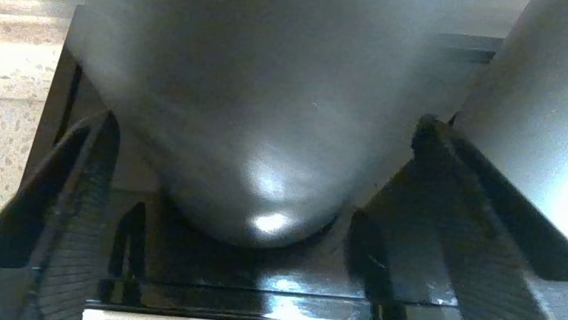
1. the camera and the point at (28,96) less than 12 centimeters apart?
no
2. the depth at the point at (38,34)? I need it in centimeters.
21.2 centimeters
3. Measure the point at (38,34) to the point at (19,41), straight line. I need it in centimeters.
1.1 centimeters
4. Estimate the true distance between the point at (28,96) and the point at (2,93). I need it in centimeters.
1.2 centimeters
